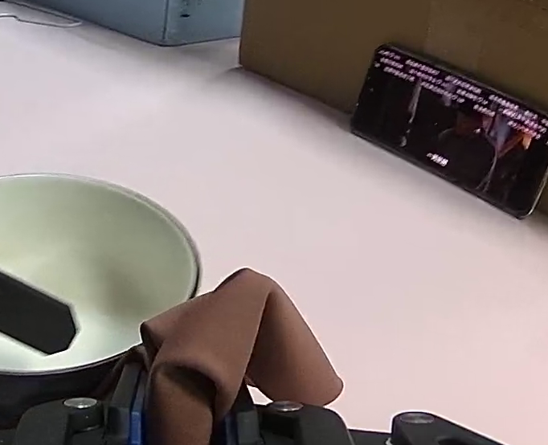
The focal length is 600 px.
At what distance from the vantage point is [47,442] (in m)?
0.078

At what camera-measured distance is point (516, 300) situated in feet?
1.102

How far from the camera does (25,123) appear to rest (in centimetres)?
41.9

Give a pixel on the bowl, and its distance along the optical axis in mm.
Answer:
(70, 234), 247 mm

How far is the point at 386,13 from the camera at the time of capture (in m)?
0.483

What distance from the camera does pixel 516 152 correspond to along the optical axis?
0.425 metres

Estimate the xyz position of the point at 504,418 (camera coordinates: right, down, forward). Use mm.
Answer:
(108, 88, 253)

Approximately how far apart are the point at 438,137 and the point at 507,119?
0.059 m

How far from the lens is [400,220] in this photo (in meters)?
0.389

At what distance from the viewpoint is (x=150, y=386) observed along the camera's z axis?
0.365 ft

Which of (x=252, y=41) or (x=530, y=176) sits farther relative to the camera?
(x=252, y=41)

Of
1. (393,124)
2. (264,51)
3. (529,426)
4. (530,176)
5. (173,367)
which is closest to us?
(173,367)

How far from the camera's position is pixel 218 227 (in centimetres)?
34.3

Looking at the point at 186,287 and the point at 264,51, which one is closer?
the point at 186,287

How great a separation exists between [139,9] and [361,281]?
1.494ft

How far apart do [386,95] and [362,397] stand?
0.978 feet

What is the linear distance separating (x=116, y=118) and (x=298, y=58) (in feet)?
0.640

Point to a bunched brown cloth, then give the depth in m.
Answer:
(231, 331), 0.119 m

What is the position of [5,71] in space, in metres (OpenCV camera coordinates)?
(-0.244, -0.143, 0.504)
